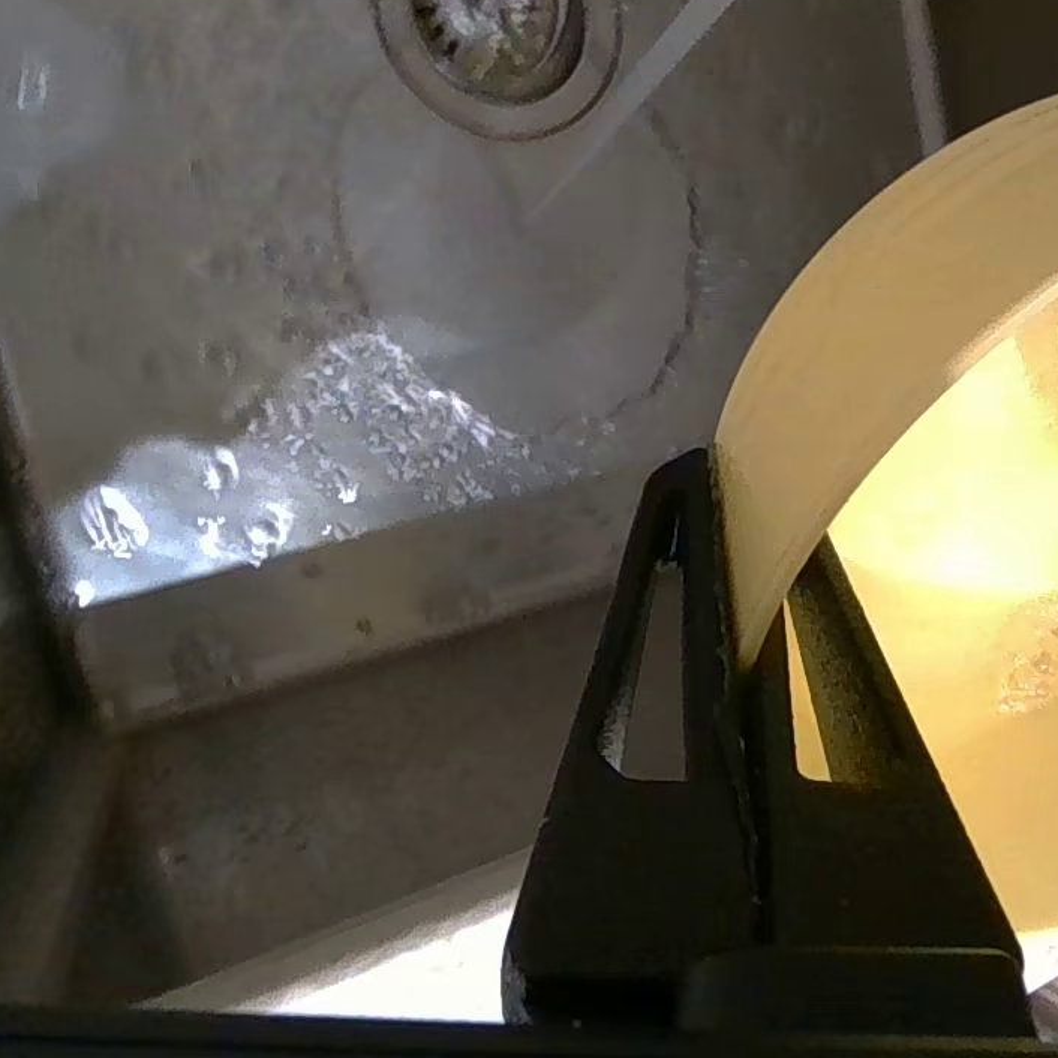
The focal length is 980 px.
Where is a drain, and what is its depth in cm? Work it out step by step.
Pixel: (501, 44)
Edges: (390, 59), (616, 59)
Size in the image = 616 - 390 = 226 px
Physical size ≈ 10.7 cm
Distance from the camera = focal length * physical size / size in the image = 980 * 10.7 / 226 = 46.4 cm
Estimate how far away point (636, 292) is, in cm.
46.9
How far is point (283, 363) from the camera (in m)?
0.40
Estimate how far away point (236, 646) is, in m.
0.40
